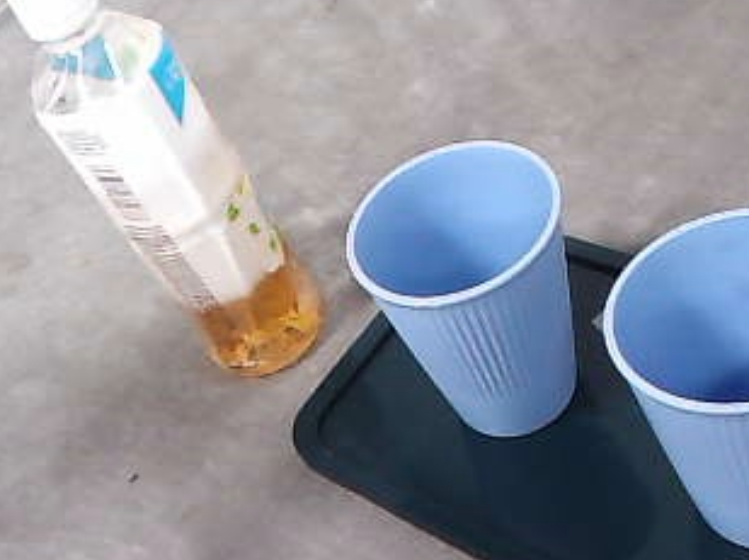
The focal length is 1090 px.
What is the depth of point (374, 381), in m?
0.516
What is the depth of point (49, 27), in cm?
41.6
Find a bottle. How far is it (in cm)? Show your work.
Pixel: (115, 98)
Endpoints: (100, 200), (219, 129)
Apparent size = √((219 − 100)² + (200 − 129)²) = 139 px
Physical size ≈ 5.8 cm
Distance from the camera = focal length × physical size / apparent size = 1090 × 5.8 / 139 = 45.5 cm
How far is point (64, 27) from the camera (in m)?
0.416
